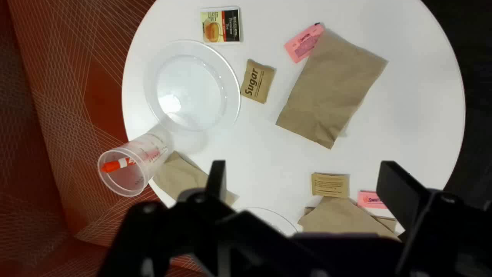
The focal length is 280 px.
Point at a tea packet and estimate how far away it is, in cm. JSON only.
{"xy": [220, 25], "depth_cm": 44.8}
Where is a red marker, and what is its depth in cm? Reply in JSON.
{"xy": [115, 164], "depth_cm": 50.3}
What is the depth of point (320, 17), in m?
0.412
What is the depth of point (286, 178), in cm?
54.2
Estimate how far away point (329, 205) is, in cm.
54.0
